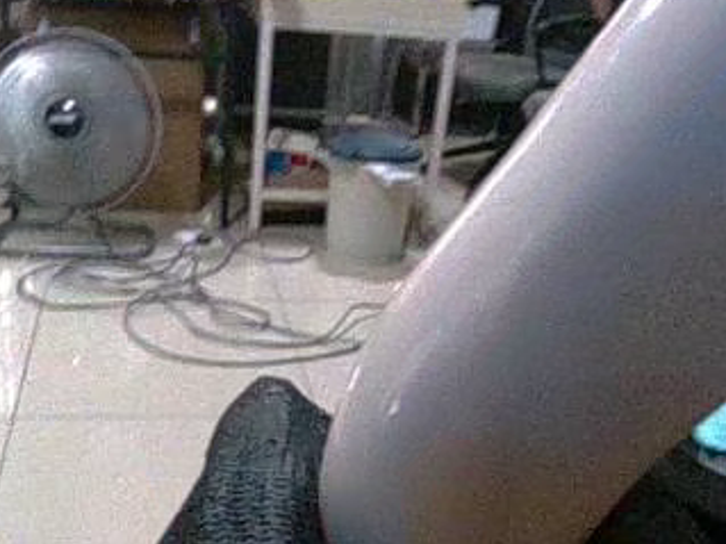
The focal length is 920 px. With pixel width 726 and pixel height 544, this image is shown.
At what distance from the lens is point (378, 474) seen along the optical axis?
69 millimetres

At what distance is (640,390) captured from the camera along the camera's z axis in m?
0.063

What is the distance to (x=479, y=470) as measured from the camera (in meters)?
0.064

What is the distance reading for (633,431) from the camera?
6.4 centimetres

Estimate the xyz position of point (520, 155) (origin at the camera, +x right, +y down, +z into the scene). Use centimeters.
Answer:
(1.1, -0.8, 7.0)

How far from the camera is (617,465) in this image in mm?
64

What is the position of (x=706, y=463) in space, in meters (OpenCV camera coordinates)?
(0.327, 0.183, 0.884)

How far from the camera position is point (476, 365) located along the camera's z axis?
64 millimetres

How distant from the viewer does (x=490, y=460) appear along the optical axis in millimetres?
64

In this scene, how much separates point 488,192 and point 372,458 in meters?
0.022

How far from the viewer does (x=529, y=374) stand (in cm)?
6.3

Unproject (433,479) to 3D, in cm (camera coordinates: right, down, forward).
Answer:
(0.5, 1.5, 6.5)

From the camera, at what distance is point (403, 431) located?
0.220 feet
